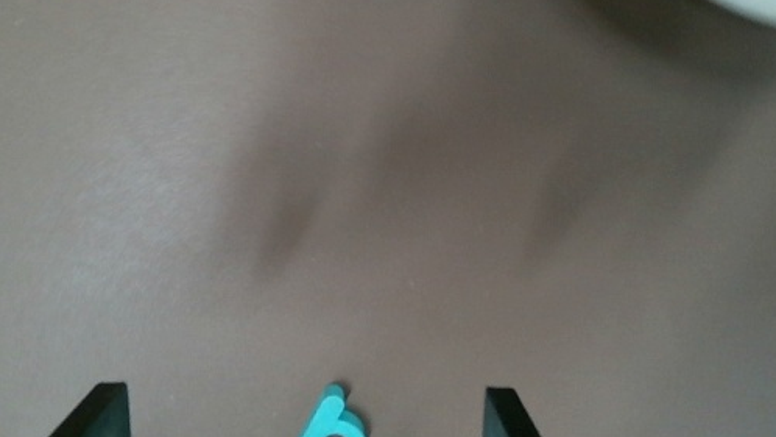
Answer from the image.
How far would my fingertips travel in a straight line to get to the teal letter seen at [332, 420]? Approx. 71 millimetres.
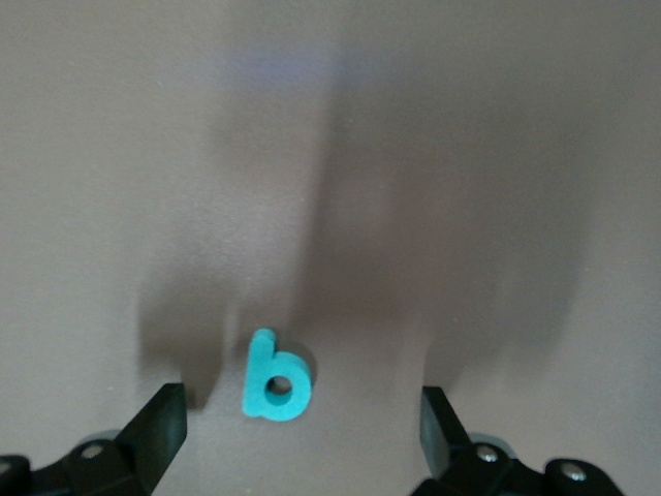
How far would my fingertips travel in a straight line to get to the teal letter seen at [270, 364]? Approx. 28 millimetres.
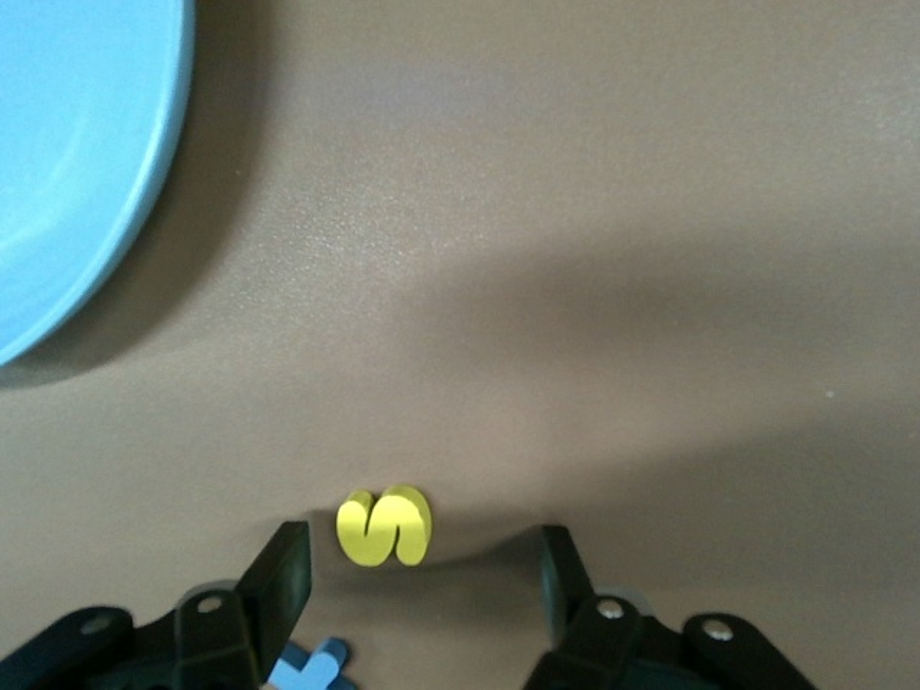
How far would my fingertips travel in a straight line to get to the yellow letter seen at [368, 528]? Approx. 25 millimetres.
